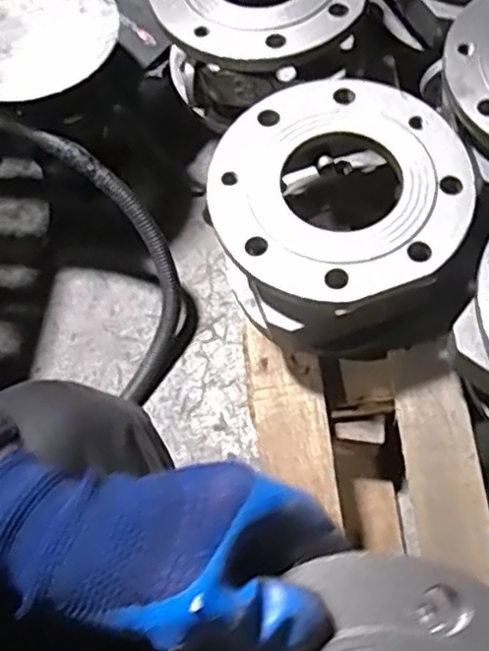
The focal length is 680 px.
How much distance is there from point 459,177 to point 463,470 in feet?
0.803

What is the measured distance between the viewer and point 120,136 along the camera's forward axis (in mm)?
749

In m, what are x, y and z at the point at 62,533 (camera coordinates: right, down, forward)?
(-0.063, 0.074, 0.251)

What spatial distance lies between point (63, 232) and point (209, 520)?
647 millimetres

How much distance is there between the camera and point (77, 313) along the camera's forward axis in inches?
31.79

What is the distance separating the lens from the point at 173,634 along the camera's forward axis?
240 mm

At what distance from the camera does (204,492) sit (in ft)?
0.883

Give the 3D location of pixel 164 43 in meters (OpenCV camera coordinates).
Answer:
(-0.083, -0.307, 0.763)

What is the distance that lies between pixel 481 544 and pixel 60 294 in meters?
0.540

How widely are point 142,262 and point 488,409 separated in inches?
17.29

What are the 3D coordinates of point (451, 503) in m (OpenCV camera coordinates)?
(0.173, 0.149, 0.545)

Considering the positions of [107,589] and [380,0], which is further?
[380,0]

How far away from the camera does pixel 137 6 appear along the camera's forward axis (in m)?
0.765

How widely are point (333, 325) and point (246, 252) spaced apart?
0.092m

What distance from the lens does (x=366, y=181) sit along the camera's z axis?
0.637 meters

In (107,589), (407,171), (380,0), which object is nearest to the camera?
(107,589)

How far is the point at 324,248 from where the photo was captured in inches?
20.56

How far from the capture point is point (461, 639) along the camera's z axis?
289 mm

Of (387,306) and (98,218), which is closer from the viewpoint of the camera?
(387,306)

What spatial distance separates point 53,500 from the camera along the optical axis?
0.851 feet

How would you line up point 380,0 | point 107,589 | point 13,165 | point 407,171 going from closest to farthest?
point 107,589, point 407,171, point 380,0, point 13,165

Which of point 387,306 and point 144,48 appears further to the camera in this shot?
point 144,48

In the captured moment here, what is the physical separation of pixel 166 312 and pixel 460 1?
16.91 inches
